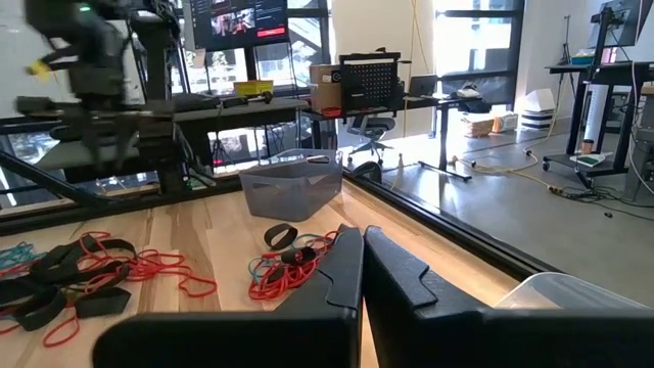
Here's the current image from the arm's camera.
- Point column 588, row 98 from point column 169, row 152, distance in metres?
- approximately 4.03 m
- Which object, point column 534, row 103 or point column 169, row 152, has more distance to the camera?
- point column 534, row 103
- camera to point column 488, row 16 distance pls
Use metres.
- approximately 4.50 m
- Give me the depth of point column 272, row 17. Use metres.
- approximately 1.10 m
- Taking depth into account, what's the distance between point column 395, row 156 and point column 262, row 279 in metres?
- approximately 3.46 m
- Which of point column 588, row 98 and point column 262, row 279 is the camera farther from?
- point column 588, row 98
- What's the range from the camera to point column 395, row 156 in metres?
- approximately 3.75 m
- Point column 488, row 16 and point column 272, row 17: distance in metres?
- approximately 4.47 m
